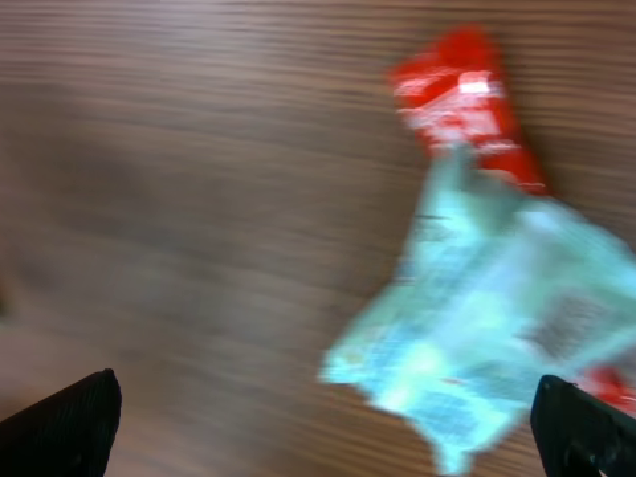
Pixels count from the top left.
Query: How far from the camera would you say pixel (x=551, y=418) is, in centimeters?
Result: 8.6 cm
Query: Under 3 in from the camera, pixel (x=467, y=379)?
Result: no
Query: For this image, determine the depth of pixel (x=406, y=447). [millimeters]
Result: 223 mm
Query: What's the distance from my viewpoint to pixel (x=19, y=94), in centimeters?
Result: 22.6 cm
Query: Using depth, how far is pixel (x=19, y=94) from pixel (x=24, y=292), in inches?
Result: 5.3 in
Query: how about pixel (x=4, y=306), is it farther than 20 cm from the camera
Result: yes
